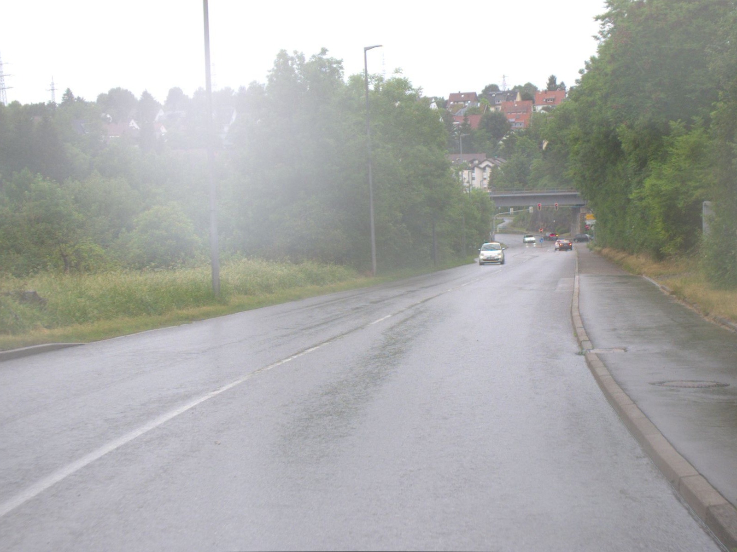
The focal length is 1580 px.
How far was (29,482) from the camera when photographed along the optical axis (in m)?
9.96

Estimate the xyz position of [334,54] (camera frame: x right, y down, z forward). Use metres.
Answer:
(-1.47, -9.49, 67.94)

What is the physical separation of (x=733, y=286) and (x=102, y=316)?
44.8ft

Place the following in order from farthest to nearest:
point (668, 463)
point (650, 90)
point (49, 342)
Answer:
1. point (650, 90)
2. point (49, 342)
3. point (668, 463)

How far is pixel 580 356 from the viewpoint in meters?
20.5

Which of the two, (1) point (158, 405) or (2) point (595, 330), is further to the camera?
(2) point (595, 330)

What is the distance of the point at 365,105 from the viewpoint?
224 feet

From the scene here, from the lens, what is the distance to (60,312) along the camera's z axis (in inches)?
1067

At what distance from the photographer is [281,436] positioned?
1236cm

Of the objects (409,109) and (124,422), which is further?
(409,109)

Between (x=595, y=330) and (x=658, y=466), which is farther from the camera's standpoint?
(x=595, y=330)

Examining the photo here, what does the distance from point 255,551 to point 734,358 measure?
38.8 feet

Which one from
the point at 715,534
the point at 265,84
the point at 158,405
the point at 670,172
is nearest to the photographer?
the point at 715,534

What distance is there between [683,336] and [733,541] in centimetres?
1511

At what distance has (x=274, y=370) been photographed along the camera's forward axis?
18.6 meters

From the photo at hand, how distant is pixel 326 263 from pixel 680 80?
48.1 ft

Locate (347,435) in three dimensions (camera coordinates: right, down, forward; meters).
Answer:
(-0.16, 1.26, 12.48)

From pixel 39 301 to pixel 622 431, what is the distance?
1606 cm

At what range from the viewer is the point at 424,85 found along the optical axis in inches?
3121

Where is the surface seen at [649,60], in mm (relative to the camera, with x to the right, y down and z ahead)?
(10349, -7878, 58236)

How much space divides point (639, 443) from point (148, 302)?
21.0 meters

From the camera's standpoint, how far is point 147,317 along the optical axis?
31.3 m

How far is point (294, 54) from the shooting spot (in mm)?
68179
